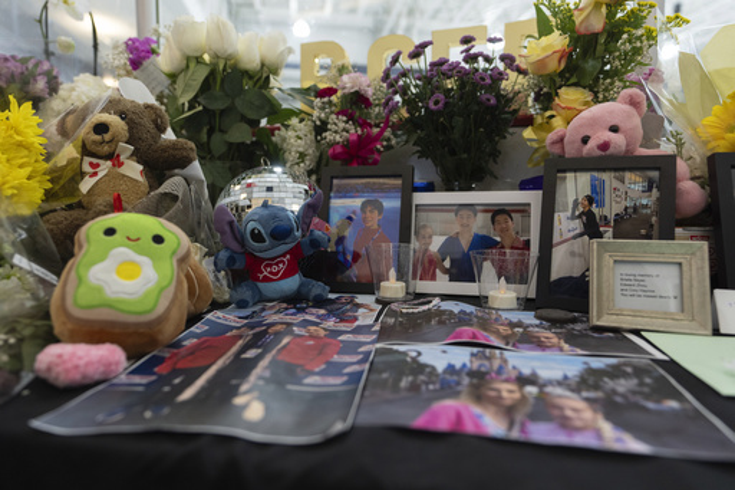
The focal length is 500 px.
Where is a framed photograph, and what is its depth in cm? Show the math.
Position in the image: (597, 217)
Edge pixels: (536, 305), (656, 155)
Apparent size = sqrt((656 - 536)^2 + (305 - 155)^2) = 192 px
True size ≈ 27.6 cm
Distance from the camera = focal length * true size / apparent size = 500 * 27.6 / 192 = 71.9 cm
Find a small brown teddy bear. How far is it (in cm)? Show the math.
Position in the image: (116, 163)
Edge pixels: (52, 239), (161, 108)
Apparent size = sqrt((161 - 52)^2 + (239 - 108)^2) = 170 px
True size ≈ 26.3 cm
Distance from the camera = focal length * true size / apparent size = 500 * 26.3 / 170 = 77.4 cm
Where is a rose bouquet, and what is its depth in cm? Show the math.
Position in the image: (223, 94)
Edge pixels: (211, 16), (236, 176)
Apparent size = sqrt((236 - 211)^2 + (176 - 16)^2) = 162 px
True size ≈ 30.5 cm
Distance from the camera = focal length * true size / apparent size = 500 * 30.5 / 162 = 94.1 cm
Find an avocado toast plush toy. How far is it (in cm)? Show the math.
Position in the image: (124, 283)
Edge pixels: (72, 342), (175, 226)
Apparent size = sqrt((175 - 72)^2 + (342 - 226)^2) = 155 px
True size ≈ 16.3 cm
Distance from the camera = focal length * true size / apparent size = 500 * 16.3 / 155 = 52.6 cm
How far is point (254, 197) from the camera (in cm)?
77.3
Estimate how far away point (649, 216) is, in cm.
70.1
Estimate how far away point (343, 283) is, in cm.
82.9
